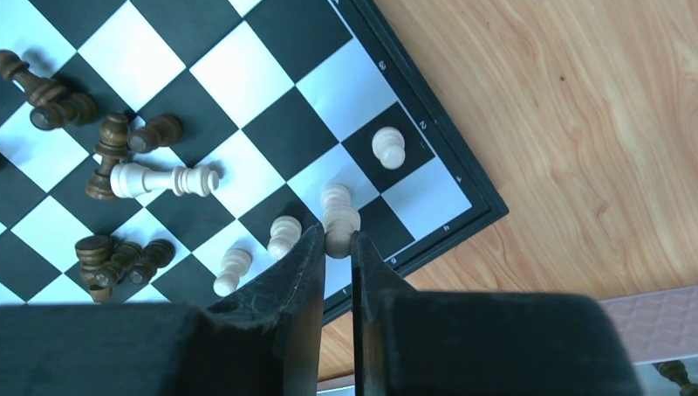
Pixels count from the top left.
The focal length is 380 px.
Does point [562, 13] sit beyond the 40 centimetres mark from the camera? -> no
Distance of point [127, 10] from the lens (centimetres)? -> The camera is 16.6 centimetres from point [127, 10].
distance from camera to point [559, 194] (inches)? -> It's about 8.8 inches away.
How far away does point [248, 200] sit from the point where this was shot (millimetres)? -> About 202 millimetres.
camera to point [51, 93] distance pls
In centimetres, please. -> 16.7 centimetres or so.
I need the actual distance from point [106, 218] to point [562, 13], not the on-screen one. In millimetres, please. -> They're about 263 millimetres apart.
